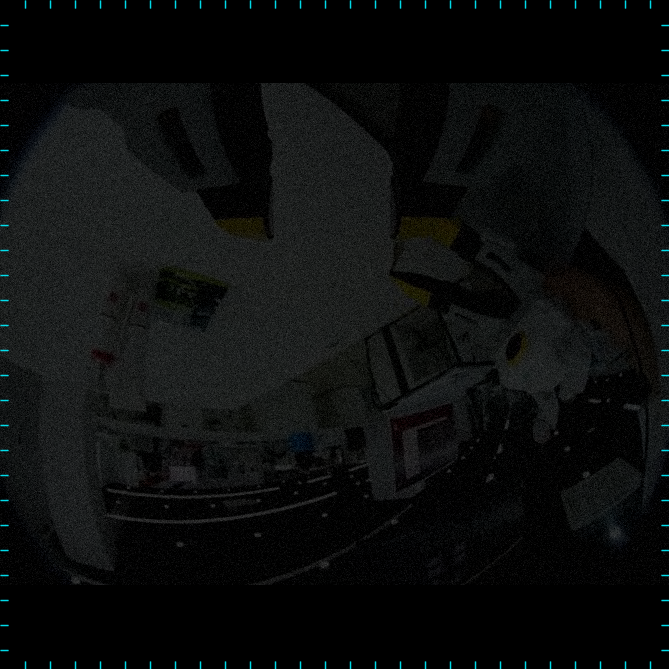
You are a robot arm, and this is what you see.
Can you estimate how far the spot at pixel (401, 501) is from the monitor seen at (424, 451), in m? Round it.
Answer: 4.7 m
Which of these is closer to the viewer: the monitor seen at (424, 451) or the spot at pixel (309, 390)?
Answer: the monitor seen at (424, 451)
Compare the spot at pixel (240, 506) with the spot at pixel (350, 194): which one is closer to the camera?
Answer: the spot at pixel (350, 194)
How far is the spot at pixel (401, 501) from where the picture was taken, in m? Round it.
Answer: 3.8 m
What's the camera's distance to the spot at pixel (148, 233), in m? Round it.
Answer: 0.2 m
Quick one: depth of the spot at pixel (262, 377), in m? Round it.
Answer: 0.7 m
